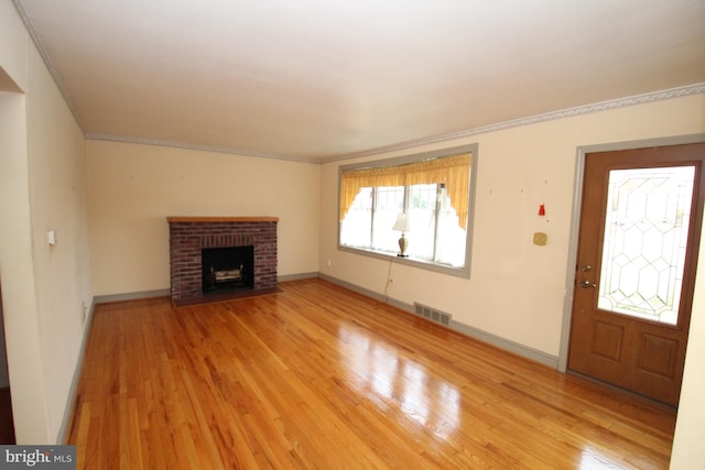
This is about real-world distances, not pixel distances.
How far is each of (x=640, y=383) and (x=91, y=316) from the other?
608cm

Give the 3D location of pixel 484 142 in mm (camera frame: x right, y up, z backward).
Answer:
(1540, 1082, -3799)

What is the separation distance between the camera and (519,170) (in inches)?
137

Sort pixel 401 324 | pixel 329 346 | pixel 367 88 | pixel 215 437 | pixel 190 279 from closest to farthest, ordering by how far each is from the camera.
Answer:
pixel 215 437, pixel 367 88, pixel 329 346, pixel 401 324, pixel 190 279

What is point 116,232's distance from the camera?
16.0ft

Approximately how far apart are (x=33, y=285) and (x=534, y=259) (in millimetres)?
3939

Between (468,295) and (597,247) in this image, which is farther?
(468,295)

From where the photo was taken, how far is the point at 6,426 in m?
2.15

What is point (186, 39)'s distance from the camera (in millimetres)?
1897

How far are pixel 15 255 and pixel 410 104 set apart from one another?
2923 mm

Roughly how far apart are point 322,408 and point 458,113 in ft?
9.76

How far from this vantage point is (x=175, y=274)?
5.10m

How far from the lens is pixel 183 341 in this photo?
3.63 meters

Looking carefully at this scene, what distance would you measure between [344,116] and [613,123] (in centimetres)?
245

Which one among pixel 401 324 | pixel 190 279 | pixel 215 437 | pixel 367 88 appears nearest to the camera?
pixel 215 437

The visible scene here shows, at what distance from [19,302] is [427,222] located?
13.5ft

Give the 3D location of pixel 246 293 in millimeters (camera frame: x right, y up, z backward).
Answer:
(-1827, -1003, -5582)

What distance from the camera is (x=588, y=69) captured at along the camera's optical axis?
7.22ft

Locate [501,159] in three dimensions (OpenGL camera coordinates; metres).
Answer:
(1.67, 0.85, -3.63)

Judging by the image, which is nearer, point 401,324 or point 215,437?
point 215,437

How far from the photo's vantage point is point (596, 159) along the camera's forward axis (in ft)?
9.64

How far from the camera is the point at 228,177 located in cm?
571

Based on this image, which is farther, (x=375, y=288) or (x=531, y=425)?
(x=375, y=288)
